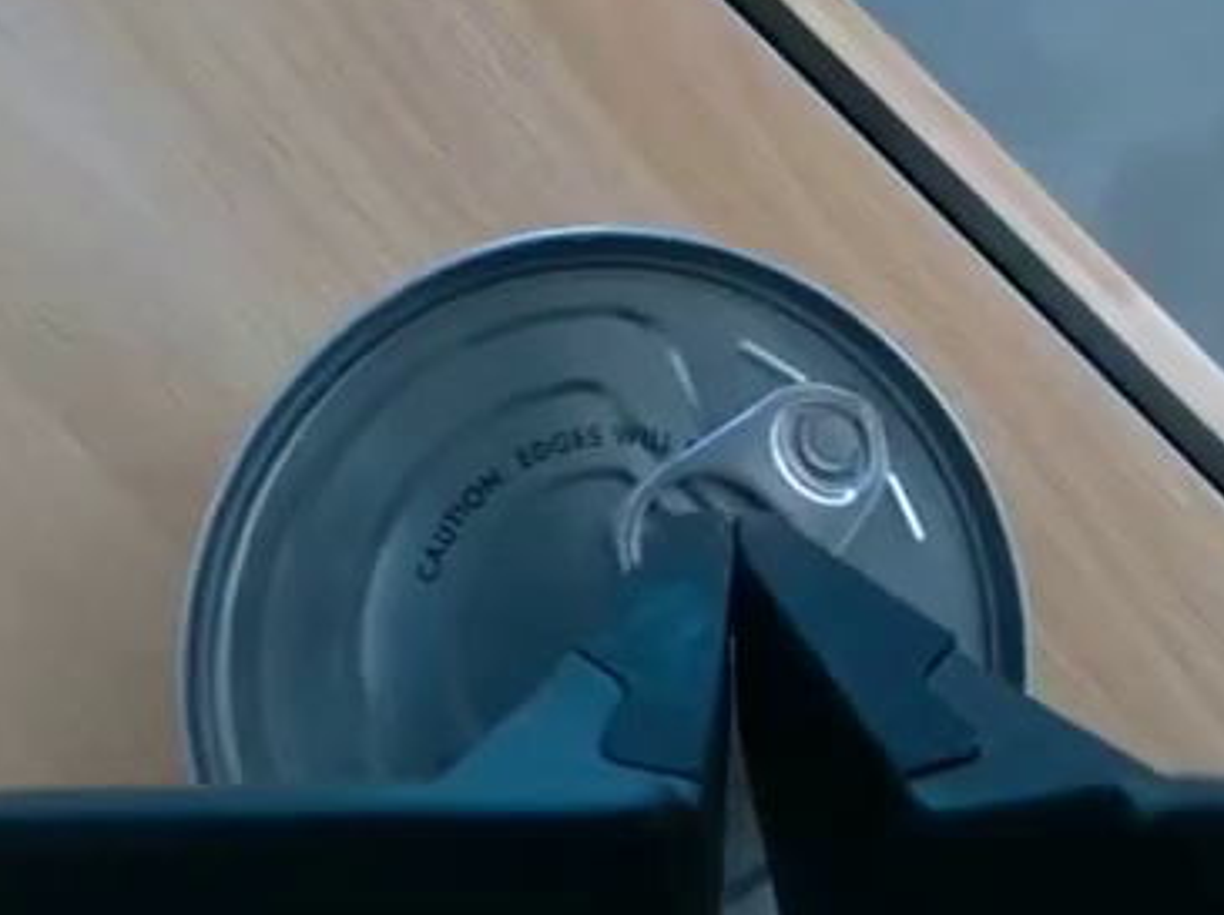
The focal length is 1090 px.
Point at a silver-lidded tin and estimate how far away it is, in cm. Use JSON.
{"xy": [601, 521], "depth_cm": 11.6}
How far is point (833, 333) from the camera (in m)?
0.121
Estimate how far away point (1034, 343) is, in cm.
16.0
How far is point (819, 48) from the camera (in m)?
0.172
